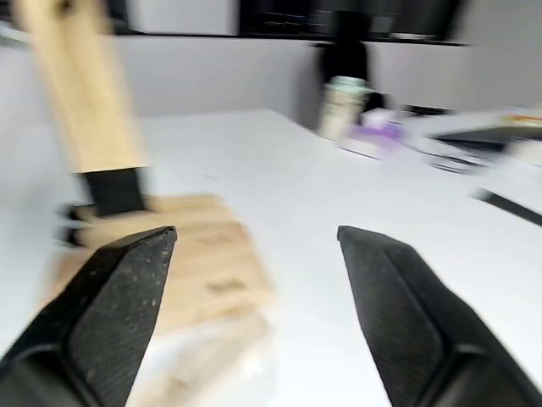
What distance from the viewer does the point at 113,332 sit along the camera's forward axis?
6.4 centimetres

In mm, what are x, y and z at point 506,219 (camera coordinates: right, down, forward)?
(437, 0, 462)

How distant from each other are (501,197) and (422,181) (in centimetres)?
15.1

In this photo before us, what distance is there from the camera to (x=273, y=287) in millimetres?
289

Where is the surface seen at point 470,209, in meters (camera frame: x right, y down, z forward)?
(0.388, -0.017, 0.483)

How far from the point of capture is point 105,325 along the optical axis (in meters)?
0.062

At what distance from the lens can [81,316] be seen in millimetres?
55

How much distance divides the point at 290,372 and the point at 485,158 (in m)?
0.777

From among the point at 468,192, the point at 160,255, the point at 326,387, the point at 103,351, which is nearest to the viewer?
the point at 103,351

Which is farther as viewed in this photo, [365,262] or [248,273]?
[248,273]

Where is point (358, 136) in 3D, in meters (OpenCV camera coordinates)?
(0.245, -0.211, 0.664)

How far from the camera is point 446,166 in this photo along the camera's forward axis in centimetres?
63.3

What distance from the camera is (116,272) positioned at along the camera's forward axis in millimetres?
66

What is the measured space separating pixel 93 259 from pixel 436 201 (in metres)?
0.577

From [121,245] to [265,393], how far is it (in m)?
0.211

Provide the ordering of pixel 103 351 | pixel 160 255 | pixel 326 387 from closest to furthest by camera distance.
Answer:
pixel 103 351 → pixel 160 255 → pixel 326 387

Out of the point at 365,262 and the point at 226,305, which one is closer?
the point at 365,262

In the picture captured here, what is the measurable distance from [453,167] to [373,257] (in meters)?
0.722

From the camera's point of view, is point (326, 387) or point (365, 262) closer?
point (365, 262)

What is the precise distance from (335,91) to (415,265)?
2.370ft

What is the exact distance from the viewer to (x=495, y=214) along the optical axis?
1.553 feet

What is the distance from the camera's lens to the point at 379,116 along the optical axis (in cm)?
63.3

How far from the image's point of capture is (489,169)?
2.080 ft
